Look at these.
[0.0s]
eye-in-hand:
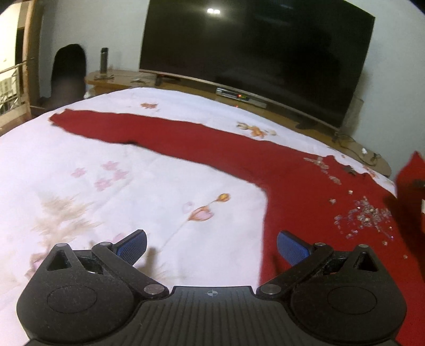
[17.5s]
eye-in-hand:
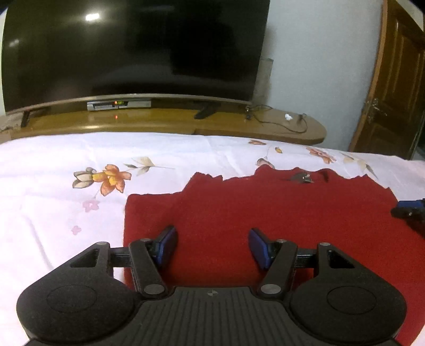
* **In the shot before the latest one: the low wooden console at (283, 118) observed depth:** 939 mm
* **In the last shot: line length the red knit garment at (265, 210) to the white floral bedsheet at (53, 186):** 232 mm
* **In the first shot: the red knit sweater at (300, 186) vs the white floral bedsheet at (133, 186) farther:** The red knit sweater
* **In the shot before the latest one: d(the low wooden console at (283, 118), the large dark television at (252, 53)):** 365 mm
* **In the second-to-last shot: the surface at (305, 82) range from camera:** 805 mm
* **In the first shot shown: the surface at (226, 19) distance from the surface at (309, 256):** 1066 mm
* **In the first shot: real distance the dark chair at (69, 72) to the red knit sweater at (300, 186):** 2124 mm
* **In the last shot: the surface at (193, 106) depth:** 763 mm
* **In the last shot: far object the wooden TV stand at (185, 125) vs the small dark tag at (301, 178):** The wooden TV stand
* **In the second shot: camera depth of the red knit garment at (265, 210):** 175 mm
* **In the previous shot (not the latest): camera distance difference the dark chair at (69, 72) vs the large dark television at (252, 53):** 508 mm
